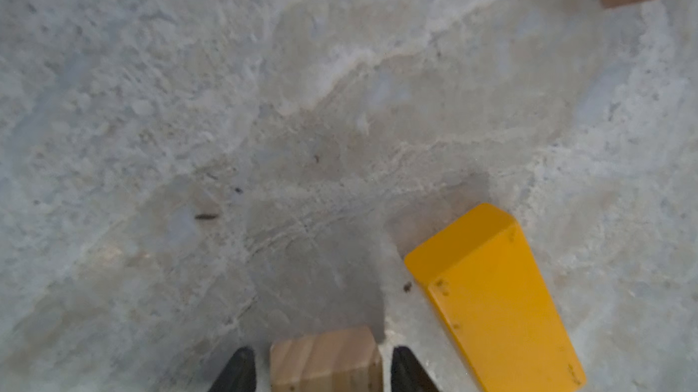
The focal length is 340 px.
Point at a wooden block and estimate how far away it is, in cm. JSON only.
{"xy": [326, 369], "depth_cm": 8.3}
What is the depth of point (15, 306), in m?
0.081
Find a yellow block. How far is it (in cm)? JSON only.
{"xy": [473, 267], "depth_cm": 8.4}
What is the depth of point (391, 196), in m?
0.092
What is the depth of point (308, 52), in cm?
8.0
